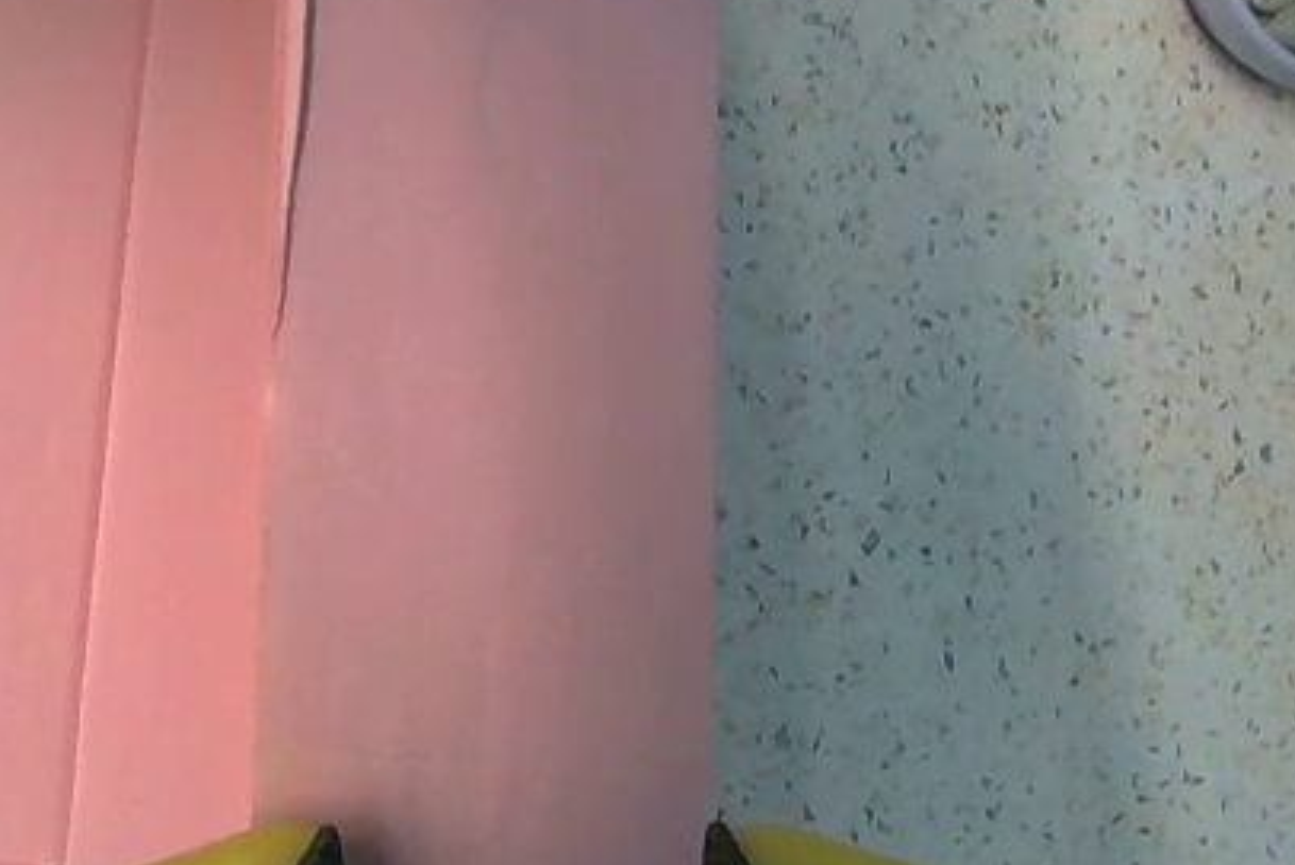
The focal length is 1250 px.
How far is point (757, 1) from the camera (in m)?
0.236
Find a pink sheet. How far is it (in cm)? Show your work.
Position in the image: (489, 489)
Opposite edges: (276, 408), (709, 412)
Size in the image = sqrt((709 - 276)^2 + (412 - 408)^2) = 433 px
Real size: about 3.8 cm
Depth = focal length * real size / size in the image = 1250 * 3.8 / 433 = 11.0 cm
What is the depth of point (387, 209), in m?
0.105
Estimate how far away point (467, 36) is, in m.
0.107
